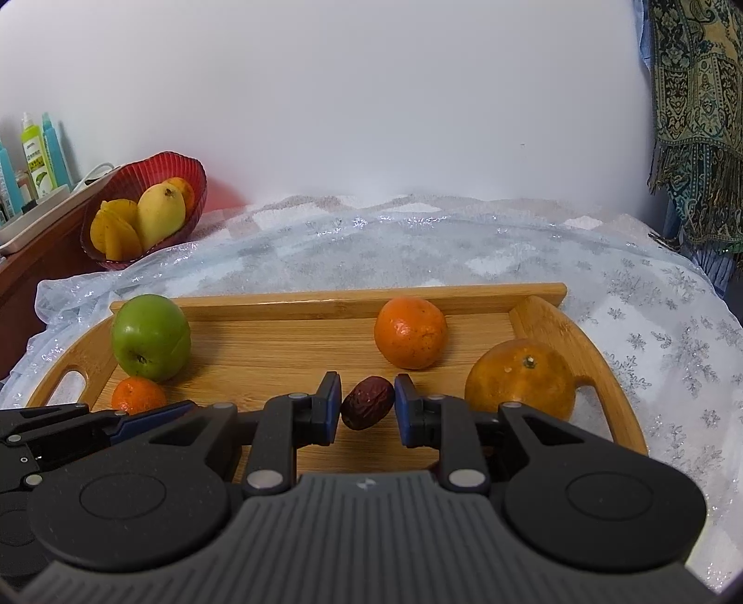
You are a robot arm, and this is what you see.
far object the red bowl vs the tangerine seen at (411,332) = the red bowl
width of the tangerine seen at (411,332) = 41 mm
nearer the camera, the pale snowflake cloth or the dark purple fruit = the dark purple fruit
